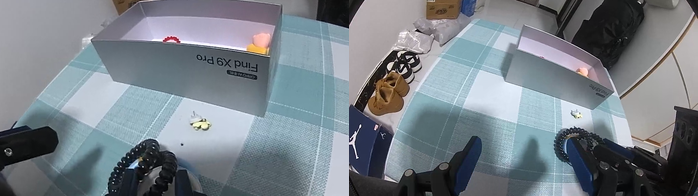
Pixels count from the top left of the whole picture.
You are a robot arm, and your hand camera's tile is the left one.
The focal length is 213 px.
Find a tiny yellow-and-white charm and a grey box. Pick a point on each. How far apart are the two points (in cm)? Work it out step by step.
Tiny yellow-and-white charm: pixel (200, 124), depth: about 17.3 cm
Grey box: pixel (185, 64), depth: about 16.7 cm
Gap in the image plane: about 5.0 cm
Depth gap = 17.3 - 16.7 = 0.6 cm
Total distance = sqrt(gap in the image plane^2 + depth gap^2) = sqrt(5.0^2 + 0.6^2) = 5.0 cm
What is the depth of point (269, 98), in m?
0.167
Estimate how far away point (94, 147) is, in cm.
20.0
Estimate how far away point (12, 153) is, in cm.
10.6
